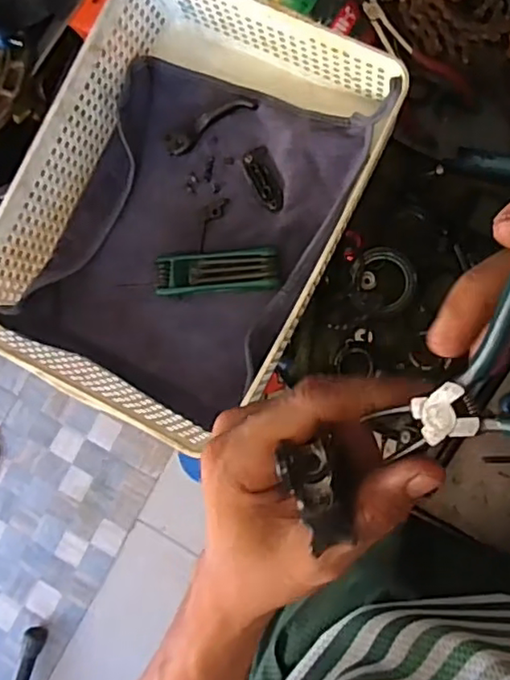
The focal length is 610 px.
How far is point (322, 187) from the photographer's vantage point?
505mm

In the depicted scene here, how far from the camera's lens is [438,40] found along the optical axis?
505 millimetres

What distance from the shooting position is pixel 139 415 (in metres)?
0.474

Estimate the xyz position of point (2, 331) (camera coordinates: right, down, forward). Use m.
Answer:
(-0.207, -0.008, 0.528)

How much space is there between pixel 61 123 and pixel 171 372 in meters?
0.222

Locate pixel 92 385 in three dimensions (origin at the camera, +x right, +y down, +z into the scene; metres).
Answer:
(-0.128, 0.035, 0.506)

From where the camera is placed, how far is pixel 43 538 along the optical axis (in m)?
1.483

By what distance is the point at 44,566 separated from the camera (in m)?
1.482

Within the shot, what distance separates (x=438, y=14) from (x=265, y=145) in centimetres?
18.5

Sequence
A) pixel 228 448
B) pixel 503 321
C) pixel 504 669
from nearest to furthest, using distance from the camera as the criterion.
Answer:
pixel 503 321 → pixel 228 448 → pixel 504 669

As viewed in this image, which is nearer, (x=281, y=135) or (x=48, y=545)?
(x=281, y=135)

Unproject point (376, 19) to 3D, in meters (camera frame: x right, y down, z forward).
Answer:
(0.105, -0.278, 0.508)

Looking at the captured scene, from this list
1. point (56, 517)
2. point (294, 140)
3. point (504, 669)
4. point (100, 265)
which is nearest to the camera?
point (504, 669)

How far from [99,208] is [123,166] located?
4.3 centimetres

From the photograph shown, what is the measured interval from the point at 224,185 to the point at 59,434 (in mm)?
1122

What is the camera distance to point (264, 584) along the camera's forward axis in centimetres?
26.1

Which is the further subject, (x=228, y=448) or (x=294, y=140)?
(x=294, y=140)

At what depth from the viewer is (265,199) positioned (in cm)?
52.3

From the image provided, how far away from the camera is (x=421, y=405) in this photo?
0.705 ft

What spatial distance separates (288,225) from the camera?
521mm

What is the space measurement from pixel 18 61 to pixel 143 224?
15.9 centimetres

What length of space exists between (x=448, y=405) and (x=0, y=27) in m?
0.467
